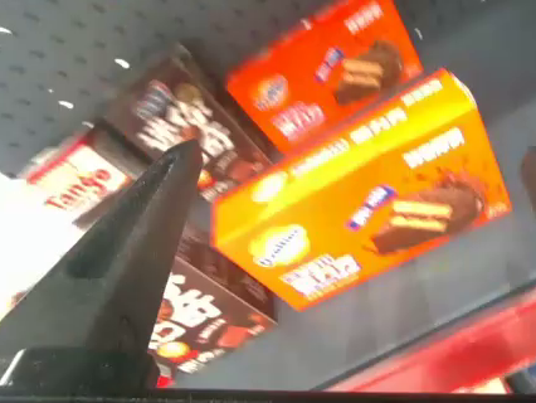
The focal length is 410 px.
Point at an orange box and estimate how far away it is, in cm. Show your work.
Position in the image: (366, 200)
Opposite edges: (234, 260), (485, 135)
Apparent size = sqrt((485 - 234)^2 + (260 - 135)^2) = 280 px
Real size: about 17.0 cm
Distance from the camera = focal length * real size / apparent size = 410 * 17.0 / 280 = 24.9 cm
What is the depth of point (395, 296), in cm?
28.4
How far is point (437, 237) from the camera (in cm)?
28.7
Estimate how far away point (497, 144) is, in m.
0.322
